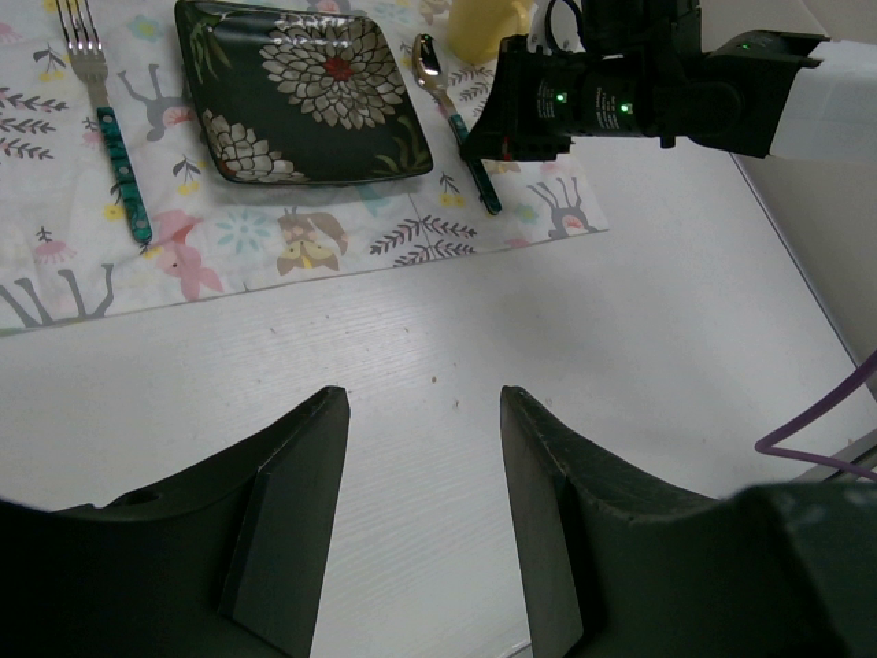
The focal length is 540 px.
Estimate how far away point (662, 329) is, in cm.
56.4
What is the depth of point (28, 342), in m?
0.334
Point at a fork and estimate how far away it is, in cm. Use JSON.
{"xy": [77, 23], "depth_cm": 42.7}
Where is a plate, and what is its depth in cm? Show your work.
Pixel: (299, 95)
Edges: (191, 92), (406, 92)
Size in the image = 406 - 191 = 215 px
Actual size ~ 19.3 cm
Depth = focal length * actual size / size in the image = 540 * 19.3 / 215 = 48.5 cm
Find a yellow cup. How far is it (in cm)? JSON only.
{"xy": [480, 23], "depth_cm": 55.4}
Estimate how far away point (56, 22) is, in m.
0.422
